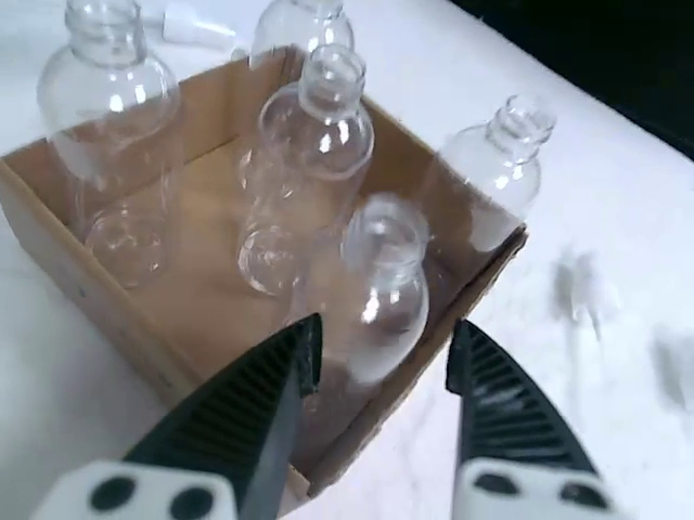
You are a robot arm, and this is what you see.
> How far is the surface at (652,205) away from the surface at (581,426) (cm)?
20.1
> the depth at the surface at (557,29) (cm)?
50.2
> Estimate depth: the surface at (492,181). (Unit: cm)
17.2
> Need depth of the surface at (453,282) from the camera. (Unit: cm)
22.6
